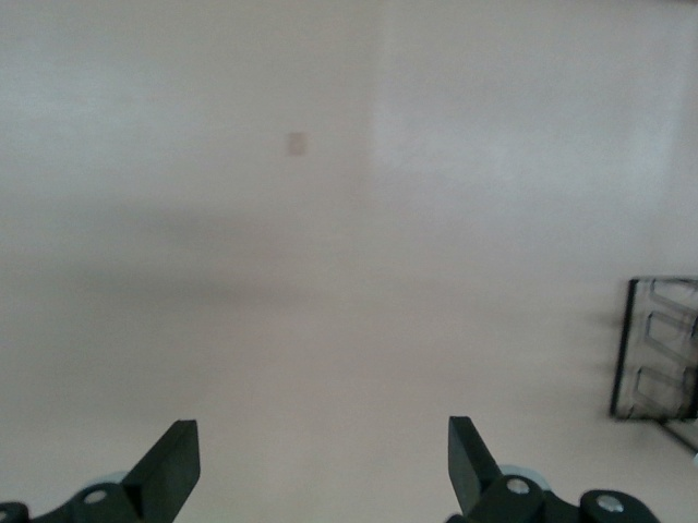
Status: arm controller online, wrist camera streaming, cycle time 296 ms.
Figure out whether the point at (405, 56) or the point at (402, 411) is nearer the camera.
The point at (405, 56).
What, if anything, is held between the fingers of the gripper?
Nothing
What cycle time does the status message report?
The reported cycle time is 296 ms.
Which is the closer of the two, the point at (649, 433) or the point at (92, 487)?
The point at (92, 487).
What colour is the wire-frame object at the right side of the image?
Black
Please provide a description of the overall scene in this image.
The view shows a plain, pale surface with soft patches of light and shadow and one small, faint beige rectangle. Two dark gripper fingers extend from the bottom edge, and a black wire-frame object is partly visible at the right edge. The image is somewhat blurred.
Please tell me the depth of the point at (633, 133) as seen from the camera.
56.6 cm.
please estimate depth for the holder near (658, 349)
62.9 cm.
